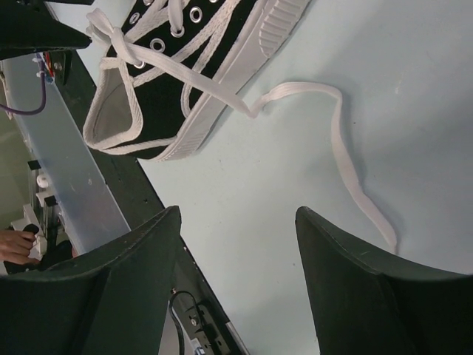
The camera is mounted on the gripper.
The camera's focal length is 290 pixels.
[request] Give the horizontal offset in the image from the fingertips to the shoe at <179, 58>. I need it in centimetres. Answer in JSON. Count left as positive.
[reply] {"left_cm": 4}
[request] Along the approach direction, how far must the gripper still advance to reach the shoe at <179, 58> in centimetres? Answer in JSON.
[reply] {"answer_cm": 9}
